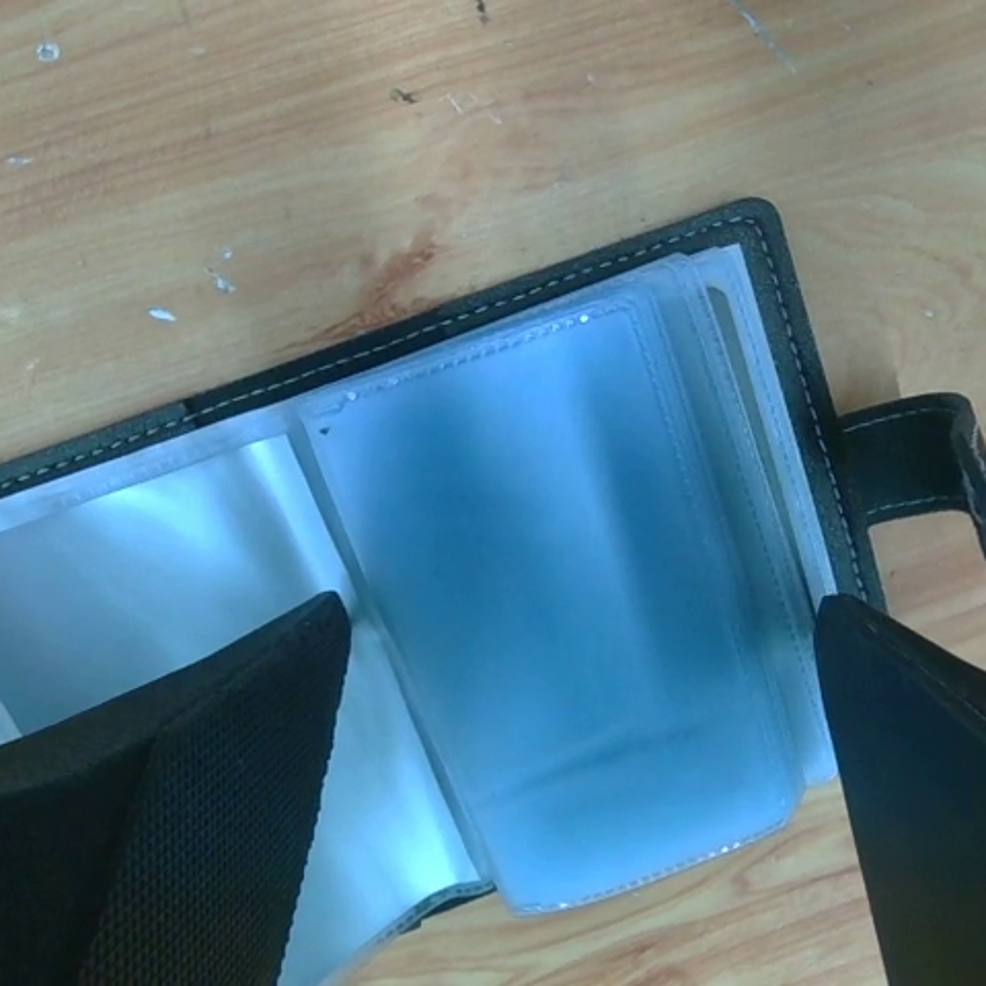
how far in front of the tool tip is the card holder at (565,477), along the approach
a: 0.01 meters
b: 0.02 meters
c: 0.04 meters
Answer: a
